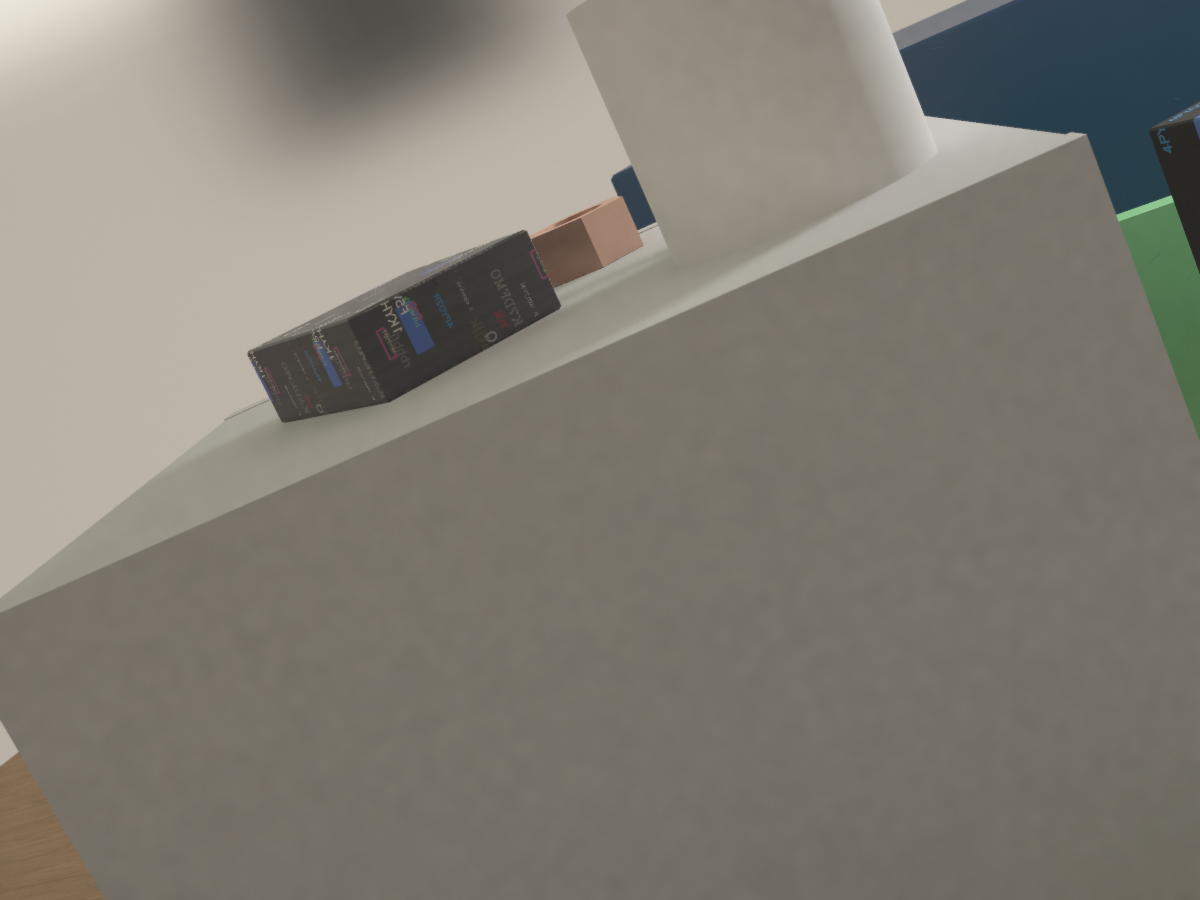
1. Depth estimate for the box at (405, 330), please.
about 455 millimeters
2. Quick check: how far is the box at (405, 330) from the nut at (586, 241)?
about 116 millimeters
3. What depth does the camera see point (1149, 148) at?
about 1520 millimeters
4. How far off is the nut at (586, 241) from whoever took this picture?
about 548 millimeters
5. Of the two, point (55, 886) and point (1046, 299), which is closest to the camera?
point (1046, 299)
